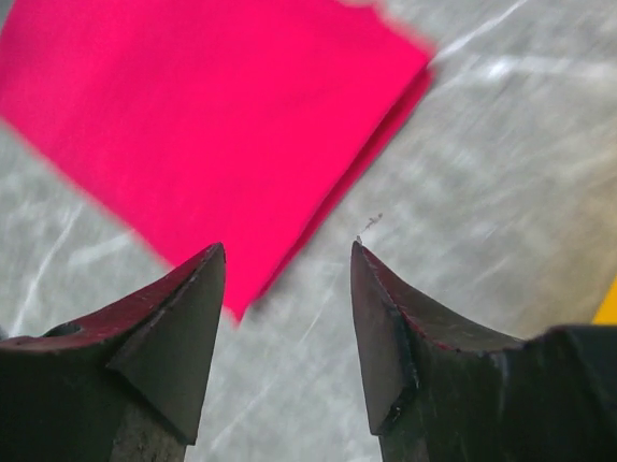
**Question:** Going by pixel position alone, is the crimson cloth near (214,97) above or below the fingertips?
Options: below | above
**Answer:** above

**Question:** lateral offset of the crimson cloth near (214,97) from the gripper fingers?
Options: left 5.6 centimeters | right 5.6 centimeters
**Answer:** left 5.6 centimeters

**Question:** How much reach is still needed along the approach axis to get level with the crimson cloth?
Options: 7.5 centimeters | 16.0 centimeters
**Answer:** 16.0 centimeters

